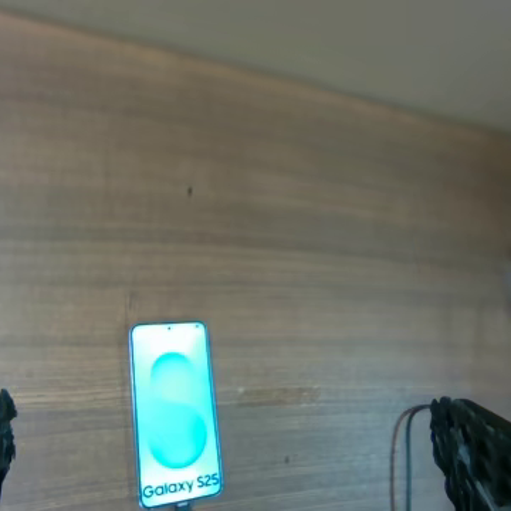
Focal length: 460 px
<question>how far left or right do the fingers have to go to be in line with the phone at (175, 409)
(Unit: centimetres) Leave out the unit. Use signs: + is left.</question>
<answer>4.6</answer>
<question>Depth of the phone at (175, 409) from the viewer? (Unit: centimetres) Leave out the unit.</question>
<answer>38.6</answer>
